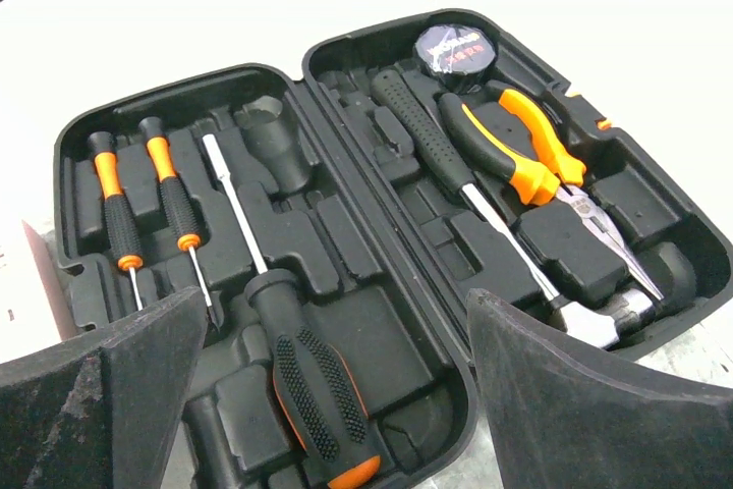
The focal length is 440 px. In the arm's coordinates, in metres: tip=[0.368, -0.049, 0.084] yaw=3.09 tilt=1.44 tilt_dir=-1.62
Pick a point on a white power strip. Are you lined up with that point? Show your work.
White power strip: pixel (3, 320)
Spot straight below the gripper: (342, 355)
Error right in the image ~ -0.154 m
Error up in the image ~ 0.012 m
Image right, in the arm's axes = (cos(yaw), sin(yaw)) = (cos(3.09), sin(3.09)) = (-0.999, 0.052)
Image up, in the arm's axes = (-sin(yaw), cos(yaw)) = (-0.052, -0.999)
Move = error right * image right + error up * image up = -0.154 * (-0.999, 0.052) + 0.012 * (-0.052, -0.999) = (0.153, -0.020) m
Target = tip + move = (0.368, -0.049) + (0.153, -0.020) = (0.521, -0.069) m
Length of the move = sqrt(0.153**2 + (-0.020)**2) = 0.154 m
Lined up (within 0.02 m)? 0.154 >= 0.02, so no
